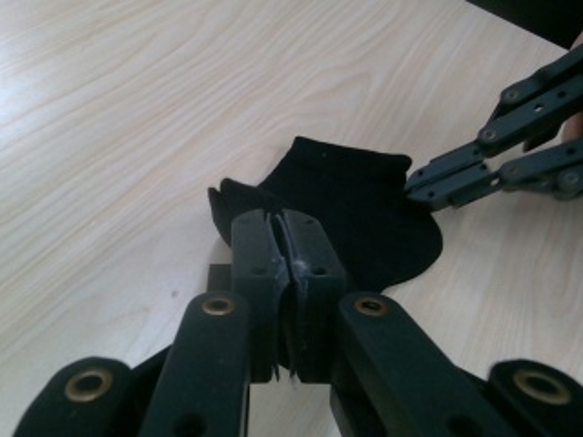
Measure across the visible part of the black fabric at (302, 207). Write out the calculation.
Real size ≈ 13.2 cm
Endpoints: (210, 191), (439, 232)
Size in the image = √((439 - 210)² + (232 - 191)²) = 233 px
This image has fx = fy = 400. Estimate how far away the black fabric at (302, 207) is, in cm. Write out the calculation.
Distance = focal length × real size / size in the image = 400 × 13.2 / 233 = 22.7 cm
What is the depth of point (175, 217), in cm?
20.8
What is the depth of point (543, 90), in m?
0.19
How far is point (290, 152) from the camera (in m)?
0.24
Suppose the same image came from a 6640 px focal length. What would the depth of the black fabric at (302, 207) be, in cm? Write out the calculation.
Distance = focal length × real size / size in the image = 6640 × 13.2 / 233 = 376.2 cm
